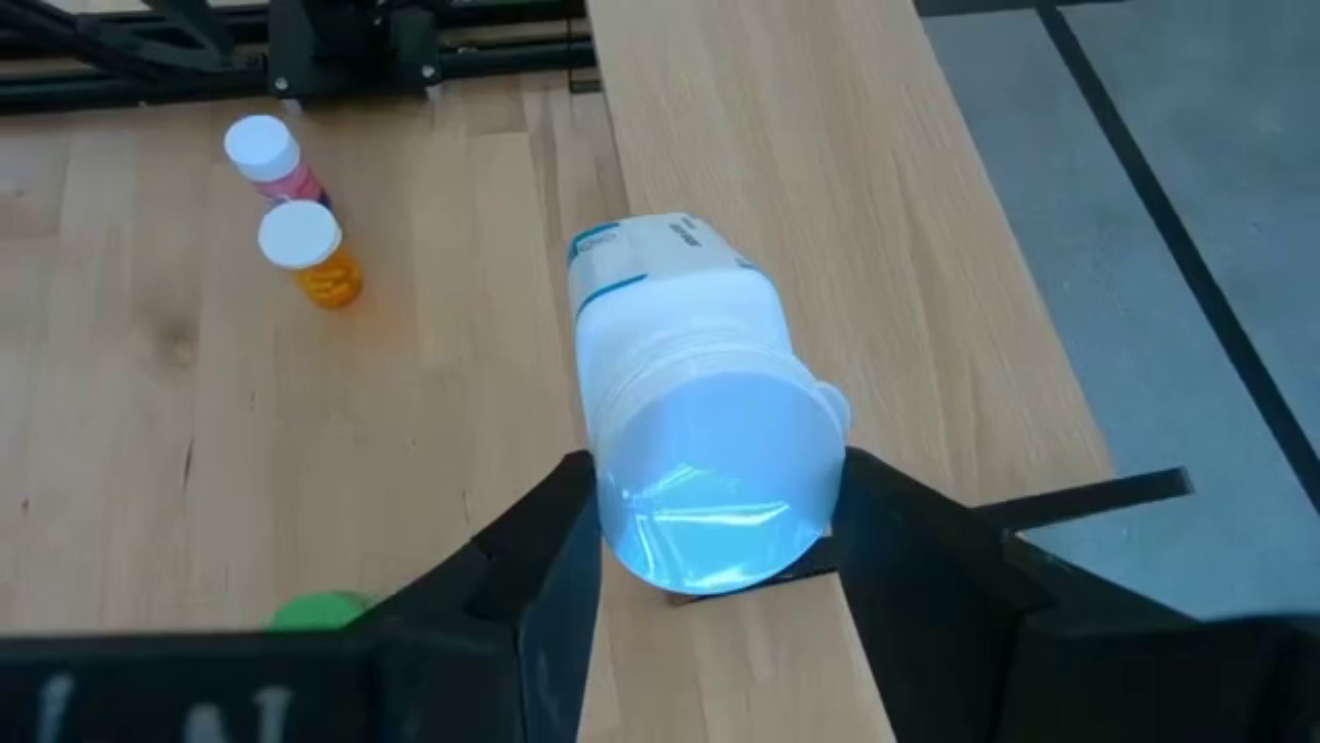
Q: Range to the white bottle at (x=716, y=424)? Answer in inches. No need to be exact. Leave out the unit.
A: 3
Q: Measure the straight-line distance from the orange bottle at (x=300, y=236) to the white bottle at (x=716, y=424). Answer in inches. No need to be exact. Leave out the unit.
A: 16
Q: wondering how long the orange bottle at (x=300, y=236) is
Answer in inches. No need to be exact. Leave out the unit.
A: 3
Q: How far back from the lens is the orange bottle at (x=300, y=236)? Answer in inches. No need to be exact. Leave out the unit.
A: 16
